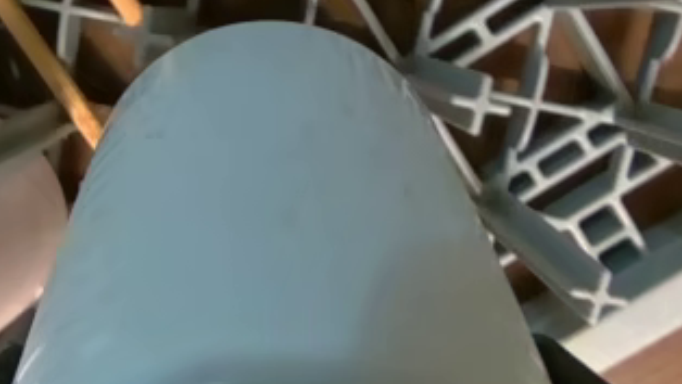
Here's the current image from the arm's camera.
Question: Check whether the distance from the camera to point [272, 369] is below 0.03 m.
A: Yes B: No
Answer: B

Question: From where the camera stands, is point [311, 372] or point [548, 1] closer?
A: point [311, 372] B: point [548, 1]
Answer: A

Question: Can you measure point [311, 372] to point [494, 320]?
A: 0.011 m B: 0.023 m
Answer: B

